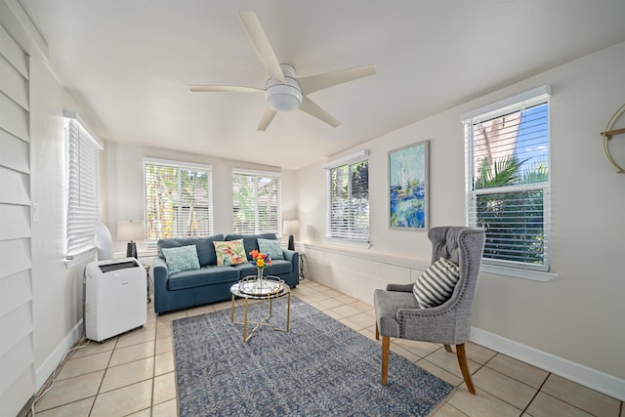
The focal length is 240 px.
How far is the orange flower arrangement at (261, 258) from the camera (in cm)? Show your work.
Opposite edges: (250, 261), (272, 261)
Actual size: about 24.7 cm
Size in pixels = 272 - 250 = 22 px
Depth = focal length * actual size / size in pixels = 240 * 24.7 / 22 = 269.5 cm
